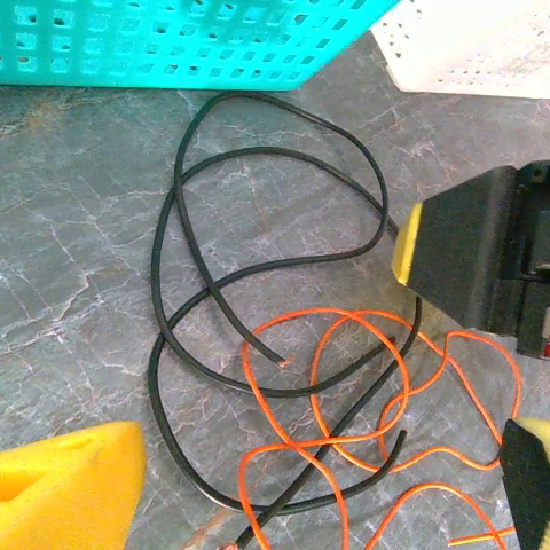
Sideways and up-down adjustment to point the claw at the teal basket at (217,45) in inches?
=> 1.7 inches to the left, 3.0 inches up
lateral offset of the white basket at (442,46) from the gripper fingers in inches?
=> 2.7 inches to the right
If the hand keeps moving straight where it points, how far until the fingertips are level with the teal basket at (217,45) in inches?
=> 5.3 inches
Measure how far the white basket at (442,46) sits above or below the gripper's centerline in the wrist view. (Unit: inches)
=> 3.1 inches up
